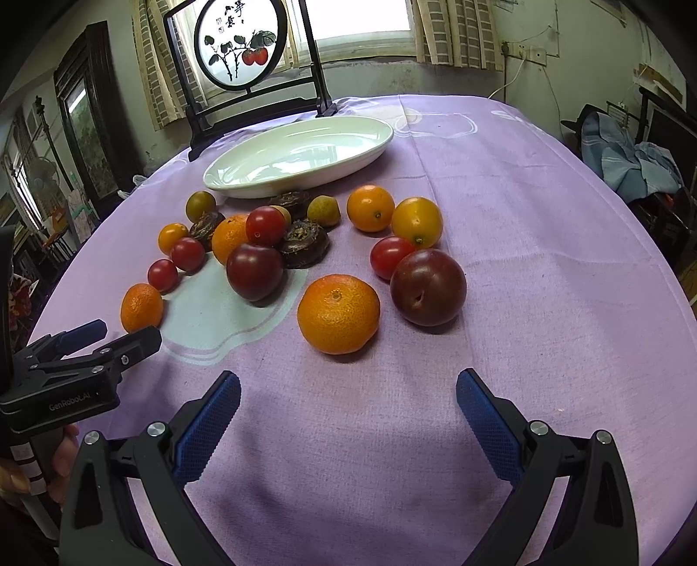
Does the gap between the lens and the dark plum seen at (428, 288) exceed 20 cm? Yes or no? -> no
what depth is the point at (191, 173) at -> approximately 42 cm
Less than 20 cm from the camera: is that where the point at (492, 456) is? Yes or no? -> yes
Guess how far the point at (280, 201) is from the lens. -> approximately 22 cm
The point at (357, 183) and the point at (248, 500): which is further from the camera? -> the point at (357, 183)
